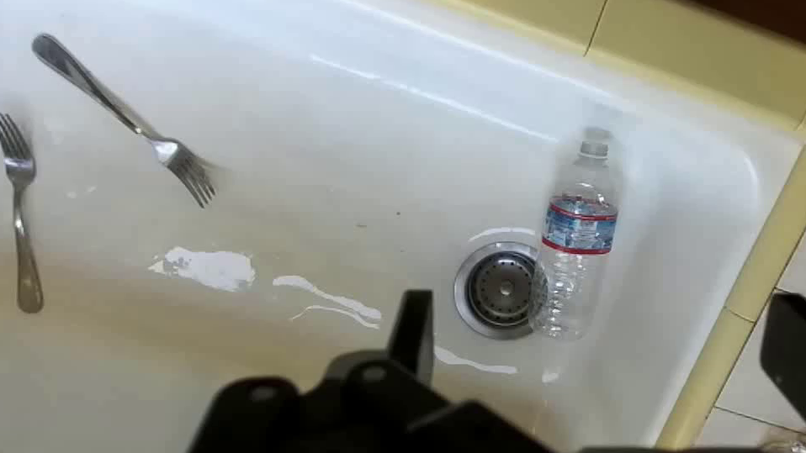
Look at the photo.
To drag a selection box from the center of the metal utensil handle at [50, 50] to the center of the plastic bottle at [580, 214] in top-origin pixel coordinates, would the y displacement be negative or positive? positive
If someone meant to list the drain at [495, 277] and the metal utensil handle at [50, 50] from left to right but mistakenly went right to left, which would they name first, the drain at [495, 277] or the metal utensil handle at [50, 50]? the drain
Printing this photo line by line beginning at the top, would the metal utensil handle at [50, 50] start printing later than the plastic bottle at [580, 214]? no
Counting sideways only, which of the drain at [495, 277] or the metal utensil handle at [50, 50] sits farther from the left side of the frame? the drain
